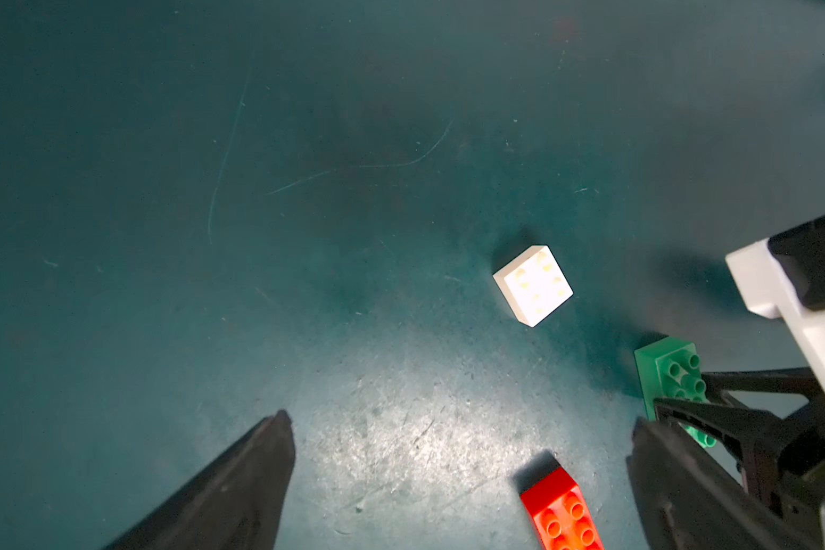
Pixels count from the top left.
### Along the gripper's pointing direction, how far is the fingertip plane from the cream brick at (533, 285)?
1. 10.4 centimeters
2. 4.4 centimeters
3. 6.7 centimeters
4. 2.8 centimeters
1

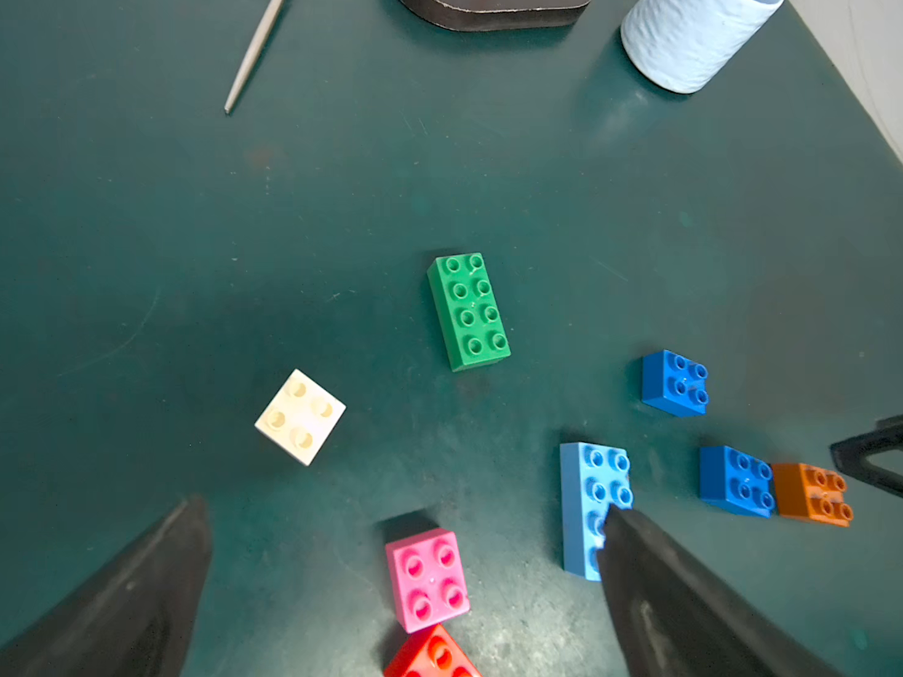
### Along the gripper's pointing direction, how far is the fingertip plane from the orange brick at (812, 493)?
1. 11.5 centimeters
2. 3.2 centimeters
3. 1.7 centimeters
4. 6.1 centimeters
1

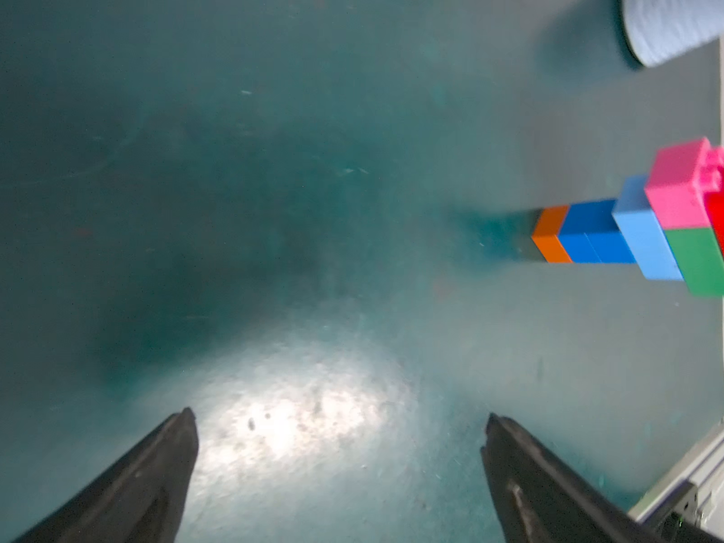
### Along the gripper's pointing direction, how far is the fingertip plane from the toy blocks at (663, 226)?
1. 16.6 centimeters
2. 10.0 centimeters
2

